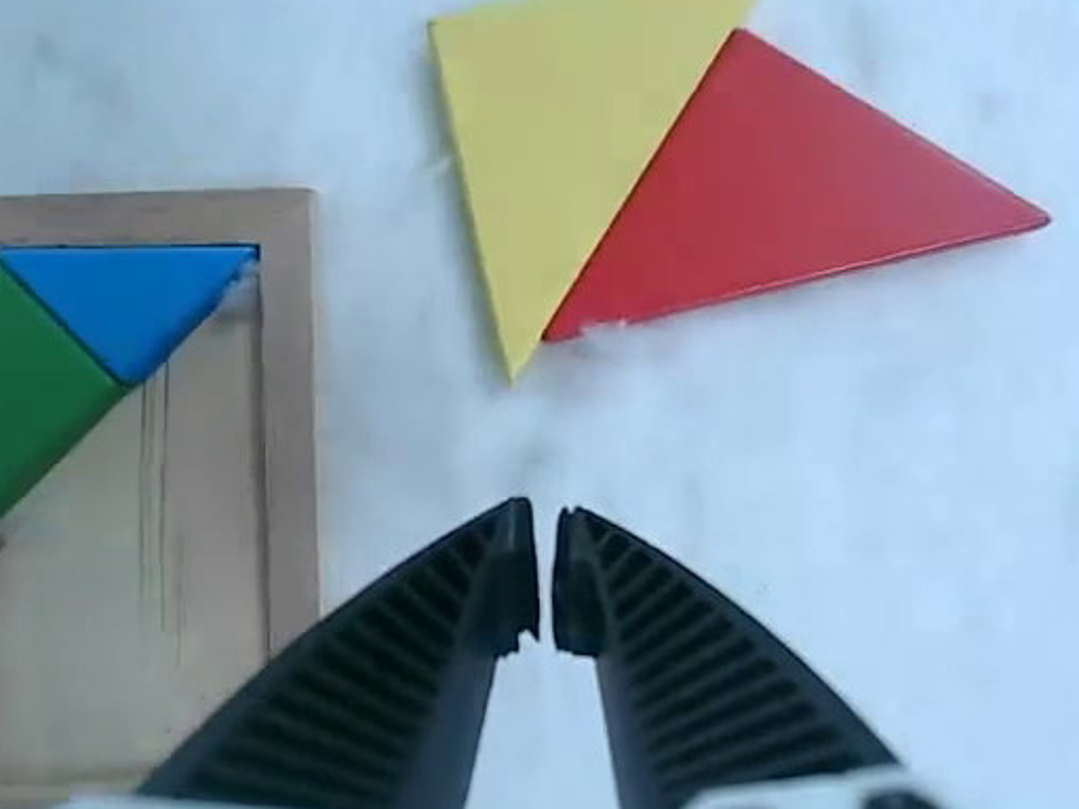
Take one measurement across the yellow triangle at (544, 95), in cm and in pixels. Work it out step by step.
True size ≈ 4.9 cm
Endpoints: (432, 24), (648, 161)
Size in the image = sqrt((648 - 432)^2 + (161 - 24)^2) = 256 px
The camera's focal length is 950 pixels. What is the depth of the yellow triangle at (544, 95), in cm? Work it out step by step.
Depth = focal length * true size / size in the image = 950 * 4.9 / 256 = 18.2 cm
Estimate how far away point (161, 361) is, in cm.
18.1
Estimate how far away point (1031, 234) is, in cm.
18.6
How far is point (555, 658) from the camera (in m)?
0.186
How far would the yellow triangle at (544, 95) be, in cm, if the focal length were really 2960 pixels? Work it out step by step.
Depth = focal length * true size / size in the image = 2960 * 4.9 / 256 = 56.7 cm
